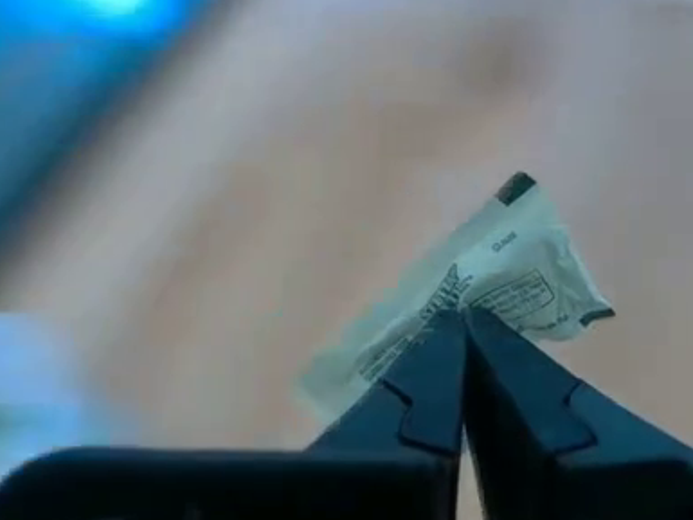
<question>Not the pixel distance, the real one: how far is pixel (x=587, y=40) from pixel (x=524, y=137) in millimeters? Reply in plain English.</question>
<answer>approx 99 mm</answer>
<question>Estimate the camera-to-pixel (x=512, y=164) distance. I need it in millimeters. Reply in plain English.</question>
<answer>327 mm or so.</answer>
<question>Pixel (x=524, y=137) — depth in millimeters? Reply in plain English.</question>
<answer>Depth: 336 mm.</answer>
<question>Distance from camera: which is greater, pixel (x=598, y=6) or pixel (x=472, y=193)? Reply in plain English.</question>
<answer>Pixel (x=598, y=6), I'd say.</answer>
